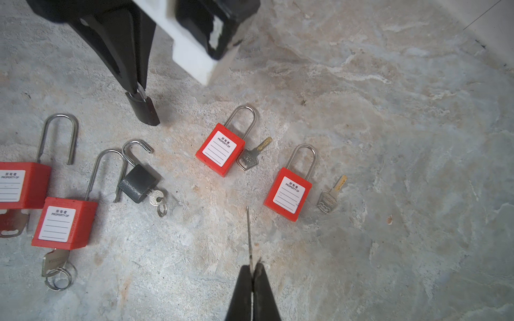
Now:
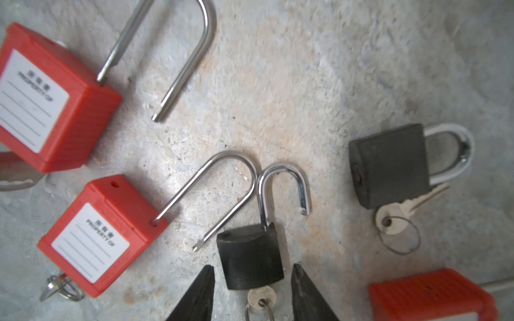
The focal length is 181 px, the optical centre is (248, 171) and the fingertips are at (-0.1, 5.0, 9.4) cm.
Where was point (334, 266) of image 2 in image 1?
[180, 163]
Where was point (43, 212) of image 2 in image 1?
[30, 249]
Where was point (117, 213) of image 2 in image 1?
[63, 200]
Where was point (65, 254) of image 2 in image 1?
[47, 237]
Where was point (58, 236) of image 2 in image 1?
[40, 231]
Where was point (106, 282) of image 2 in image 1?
[72, 235]
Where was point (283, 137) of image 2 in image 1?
[124, 134]
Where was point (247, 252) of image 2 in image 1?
[131, 178]
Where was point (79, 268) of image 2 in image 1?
[56, 239]
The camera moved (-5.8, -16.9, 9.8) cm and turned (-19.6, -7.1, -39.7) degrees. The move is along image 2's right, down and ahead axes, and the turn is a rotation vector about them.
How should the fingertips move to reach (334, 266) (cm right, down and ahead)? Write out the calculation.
In image 1: (180, 163)
Lens distortion: small
Corrected for the turn = (180, 163) rotated by (19.6, 7.1, 39.7) degrees = (241, 65)
Shift in y = 65 - 266 = -201 px
Pixels from centre = 65 - 171 = -106 px
Depth = (focal length * move down - pixels from centre * move ahead) / shift = (181 * (-16.9) - (-106) * 9.8) / (-201) = (-3058.9 - (-1038.8)) / (-201) = -2020.1 / (-201) = 10.1 cm
Right of the camera ~ 4.8 cm
Down from the camera ~ 4.9 cm
From the fingertips = (right, down, depth) - fingertips = (4.8, 4.9, 10.1) - (-0.1, 5.0, 9.4) = (4.9, -0.1, 0.7) cm
Between the fingers? maybe
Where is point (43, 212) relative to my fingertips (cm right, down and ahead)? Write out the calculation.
In image 1: (30, 249)
Lens distortion: small
Corrected for the turn = (30, 249) rotated by (19.6, 7.1, 39.7) degrees = (89, 49)
Shift in y = 49 - 212 = -163 px
Pixels from centre = 49 - 171 = -122 px
Depth = (focal length * move down - pixels from centre * move ahead) / shift = (181 * (-16.9) - (-122) * 9.8) / (-163) = (-3058.9 - (-1195.6)) / (-163) = -1863.3 / (-163) = 11.4 cm
Right of the camera ~ -12.9 cm
Down from the camera ~ 2.3 cm
From the fingertips = (right, down, depth) - fingertips = (-12.9, 2.3, 11.4) - (-0.1, 5.0, 9.4) = (-12.8, -2.7, 2.0) cm
Between the fingers? no
